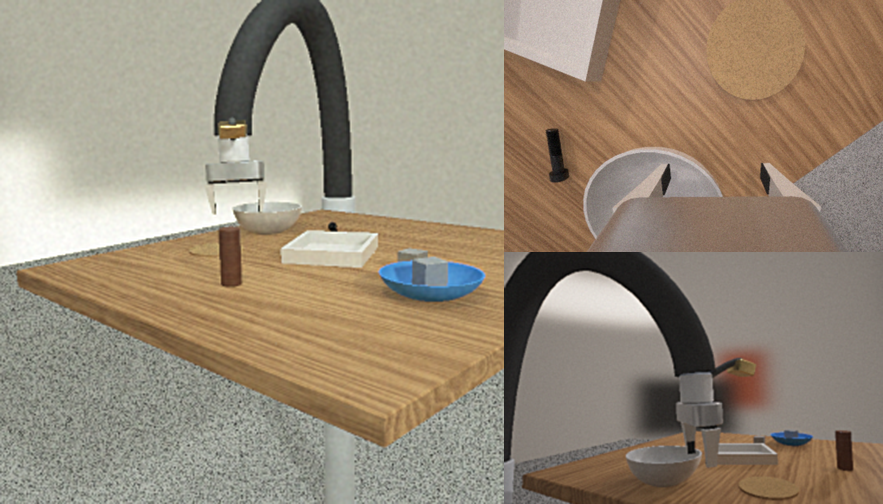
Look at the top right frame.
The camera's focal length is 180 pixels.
Relative to where the gripper currently aims, the coaster near column 756, row 47 lies 4.2 cm right and 11.3 cm up.
Relative to where the gripper currently aims, the tray near column 562, row 17 lies 15.8 cm left and 14.3 cm up.
To be in line with the bolt near column 556, row 157, the fingertips should slide 18.9 cm left.
From where the picture was taken, the coaster near column 756, row 47 is about 18.4 cm away.
The forward distance from the fingertips along the approach axis to the bolt near column 556, row 157 is 4.0 cm.
